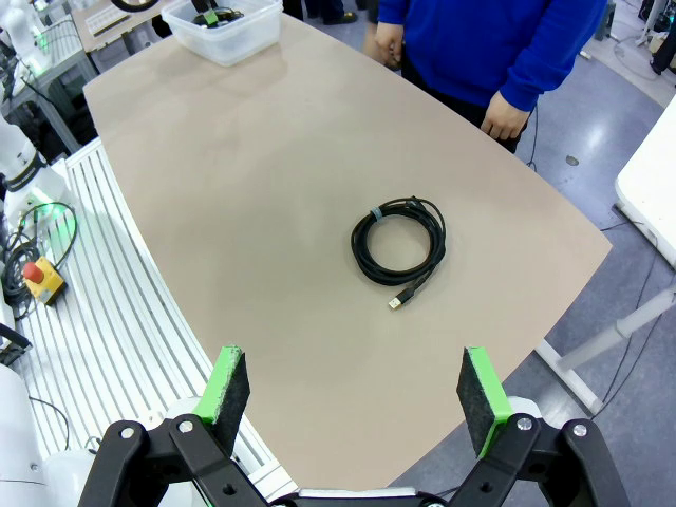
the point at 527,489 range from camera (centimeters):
106.6
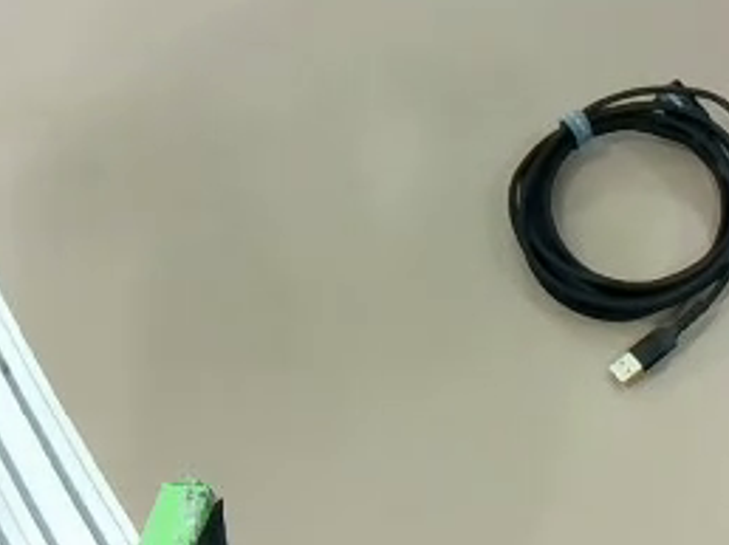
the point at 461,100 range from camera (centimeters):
57.8
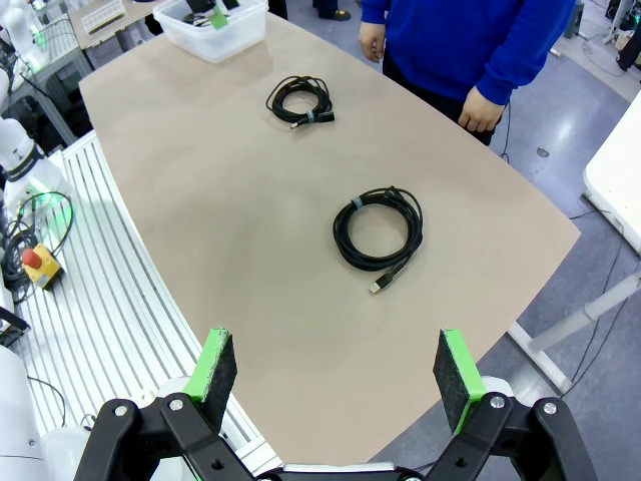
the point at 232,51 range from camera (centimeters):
79.1
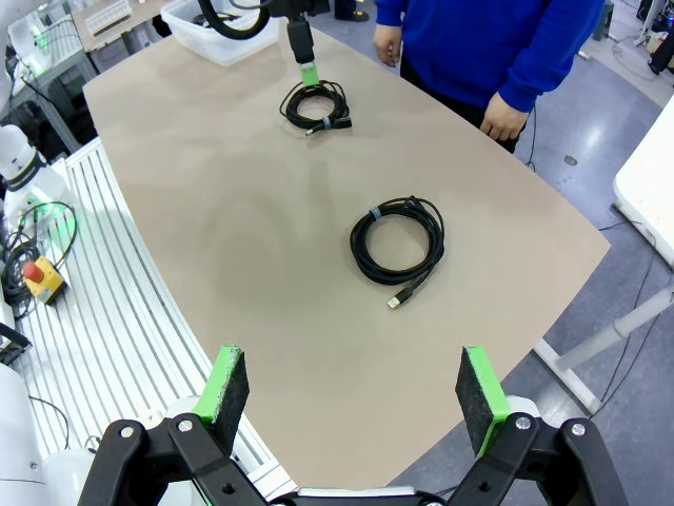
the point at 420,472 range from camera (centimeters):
113.9
